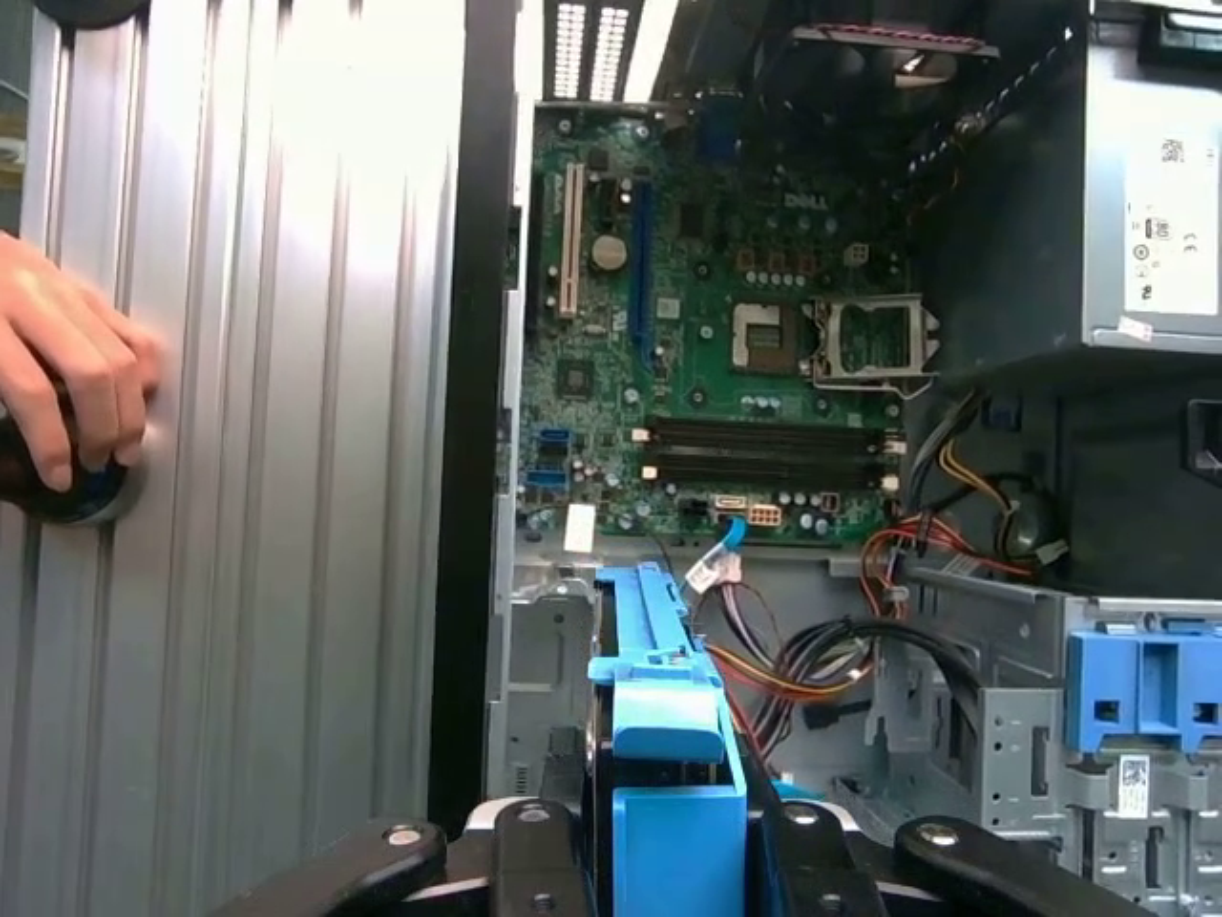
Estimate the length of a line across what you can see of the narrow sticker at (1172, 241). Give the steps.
Physical size ≈ 7.7 cm
Endpoints: (1172, 136), (1172, 314)
Apparent size = 314 − 136 = 178 px
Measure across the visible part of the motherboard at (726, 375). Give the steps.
Physical size ≈ 22.4 cm
Endpoints: (717, 531), (739, 155)
Apparent size = √((739 − 717)² + (531 − 155)²) = 377 px
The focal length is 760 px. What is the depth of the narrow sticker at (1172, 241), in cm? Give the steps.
Depth = focal length × physical size / apparent size = 760 × 7.7 / 178 = 32.9 cm
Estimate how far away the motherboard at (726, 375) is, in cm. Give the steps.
Depth = focal length × physical size / apparent size = 760 × 22.4 / 377 = 45.2 cm
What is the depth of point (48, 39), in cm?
43.3
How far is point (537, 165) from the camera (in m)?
0.437
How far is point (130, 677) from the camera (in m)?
0.426
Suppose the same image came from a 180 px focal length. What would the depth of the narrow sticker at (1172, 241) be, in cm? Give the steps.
Depth = focal length × physical size / apparent size = 180 × 7.7 / 178 = 7.8 cm
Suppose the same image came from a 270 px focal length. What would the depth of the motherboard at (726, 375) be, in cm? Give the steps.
Depth = focal length × physical size / apparent size = 270 × 22.4 / 377 = 16.0 cm
